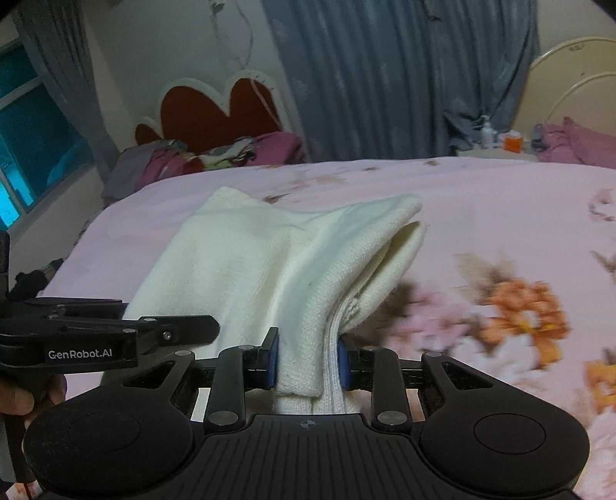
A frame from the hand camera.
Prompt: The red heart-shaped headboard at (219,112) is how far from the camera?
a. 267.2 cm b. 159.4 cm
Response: b. 159.4 cm

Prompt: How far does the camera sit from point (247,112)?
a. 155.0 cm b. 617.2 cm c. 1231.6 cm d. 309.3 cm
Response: a. 155.0 cm

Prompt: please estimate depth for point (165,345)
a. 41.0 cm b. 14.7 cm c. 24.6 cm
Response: b. 14.7 cm

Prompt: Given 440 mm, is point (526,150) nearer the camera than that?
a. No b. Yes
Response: a. No

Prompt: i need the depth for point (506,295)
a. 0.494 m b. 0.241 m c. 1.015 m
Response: b. 0.241 m

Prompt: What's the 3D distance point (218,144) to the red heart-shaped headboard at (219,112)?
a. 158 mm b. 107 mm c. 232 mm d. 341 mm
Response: c. 232 mm

